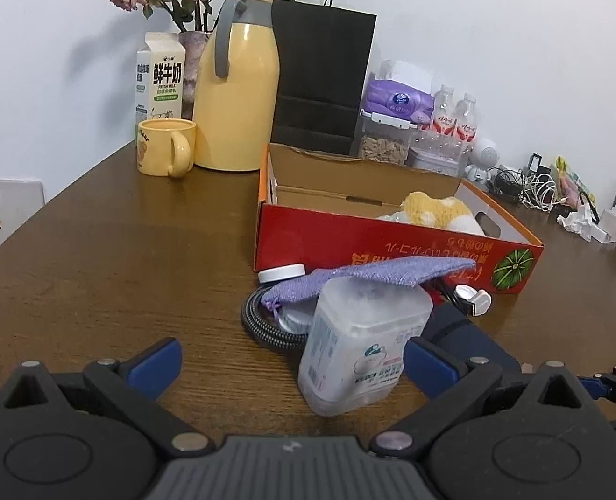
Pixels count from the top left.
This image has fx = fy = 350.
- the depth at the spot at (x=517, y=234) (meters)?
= 0.389
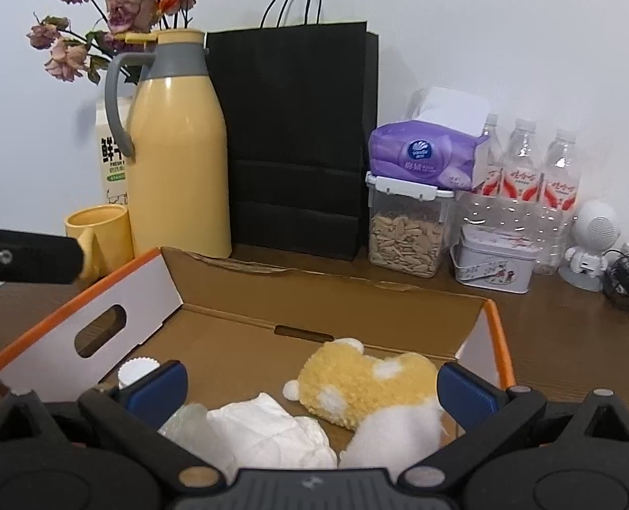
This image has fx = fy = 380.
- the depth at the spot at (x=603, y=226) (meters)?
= 0.450
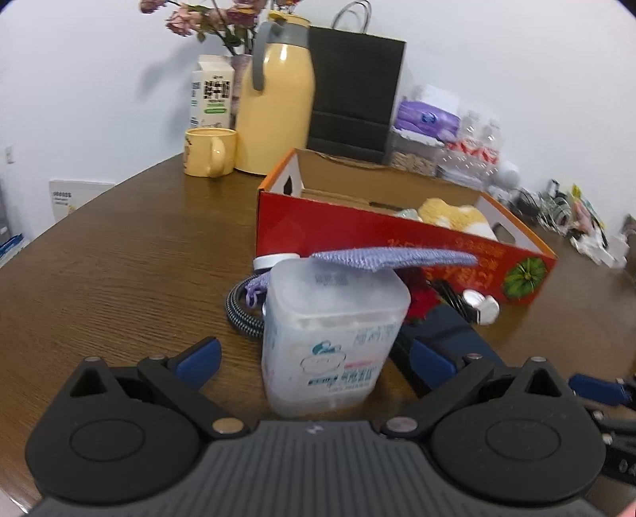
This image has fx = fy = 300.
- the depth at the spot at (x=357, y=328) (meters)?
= 0.122
